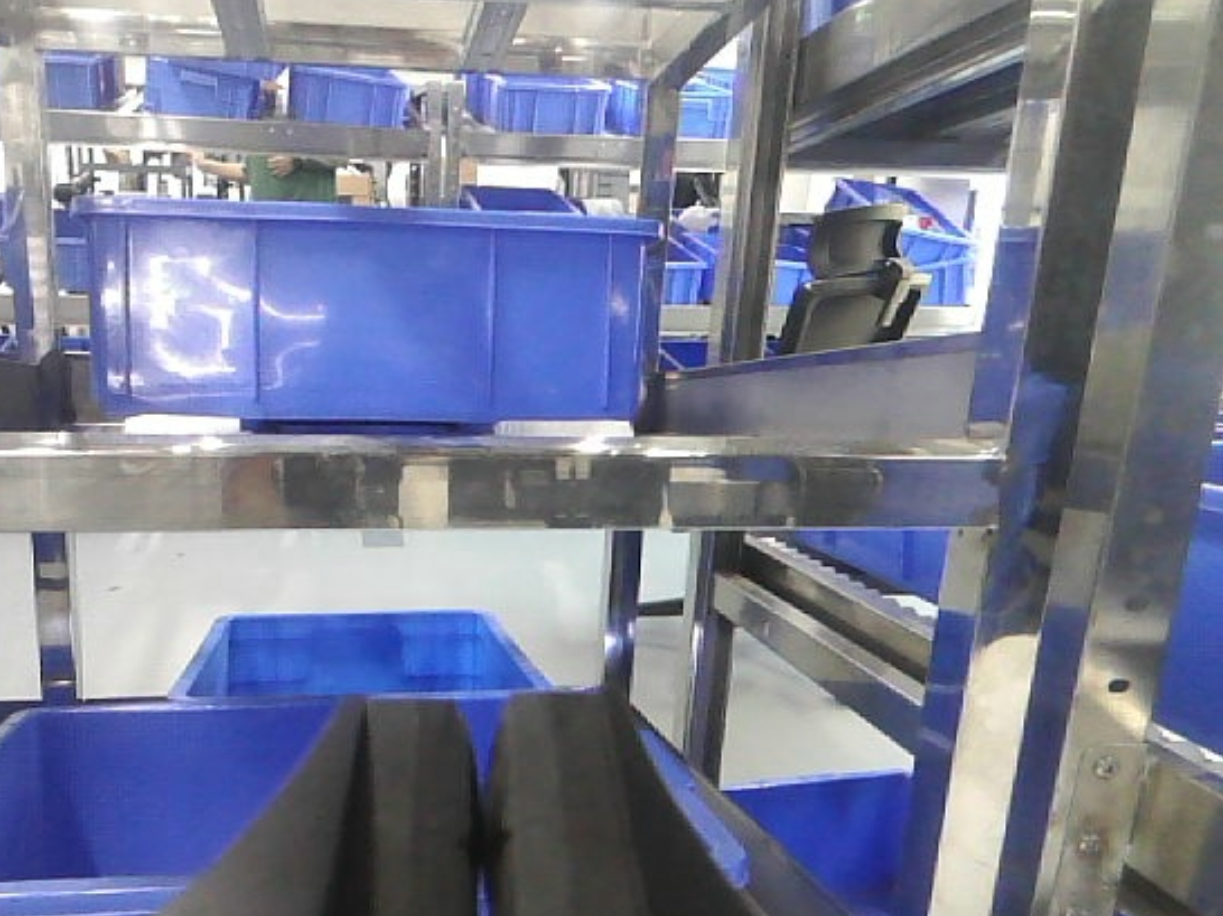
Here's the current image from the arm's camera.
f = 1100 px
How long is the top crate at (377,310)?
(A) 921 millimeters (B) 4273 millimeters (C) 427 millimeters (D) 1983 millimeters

C

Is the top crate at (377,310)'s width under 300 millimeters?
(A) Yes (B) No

A

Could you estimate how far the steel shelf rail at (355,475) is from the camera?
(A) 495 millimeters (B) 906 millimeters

A

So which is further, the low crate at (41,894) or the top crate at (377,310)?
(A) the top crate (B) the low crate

A

